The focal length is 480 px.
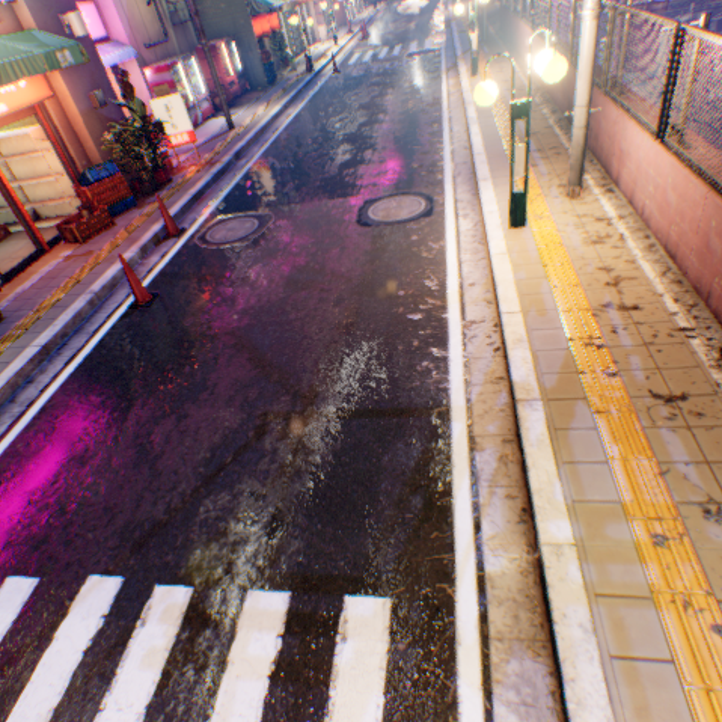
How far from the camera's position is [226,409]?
5.35 m

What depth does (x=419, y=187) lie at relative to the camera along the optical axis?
30.6ft

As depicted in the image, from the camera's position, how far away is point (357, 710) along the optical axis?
119 inches

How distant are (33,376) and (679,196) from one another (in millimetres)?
8297

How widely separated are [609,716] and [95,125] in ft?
42.1

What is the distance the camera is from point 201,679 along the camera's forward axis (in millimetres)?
3303

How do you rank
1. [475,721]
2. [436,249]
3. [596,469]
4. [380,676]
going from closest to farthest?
[475,721] < [380,676] < [596,469] < [436,249]

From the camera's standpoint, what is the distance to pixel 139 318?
23.9 ft

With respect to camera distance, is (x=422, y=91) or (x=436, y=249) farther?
(x=422, y=91)

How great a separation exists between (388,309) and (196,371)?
2.56m

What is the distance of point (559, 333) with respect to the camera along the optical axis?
504 cm

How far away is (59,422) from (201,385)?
1.72 m

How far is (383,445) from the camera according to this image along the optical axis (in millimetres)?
4579

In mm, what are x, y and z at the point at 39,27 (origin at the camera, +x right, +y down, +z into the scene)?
(-6290, -6526, 9105)

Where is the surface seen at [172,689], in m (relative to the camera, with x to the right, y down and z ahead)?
(-1.27, 2.20, 3.28)

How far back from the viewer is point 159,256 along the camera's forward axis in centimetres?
896

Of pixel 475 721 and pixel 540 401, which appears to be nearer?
pixel 475 721

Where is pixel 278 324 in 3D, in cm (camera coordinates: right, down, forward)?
(-113, -50, 648)

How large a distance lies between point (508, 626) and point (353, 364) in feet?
10.1

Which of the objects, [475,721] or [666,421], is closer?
[475,721]

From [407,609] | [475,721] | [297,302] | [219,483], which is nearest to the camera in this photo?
[475,721]

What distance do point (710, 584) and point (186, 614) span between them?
3550 millimetres

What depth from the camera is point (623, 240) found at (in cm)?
620
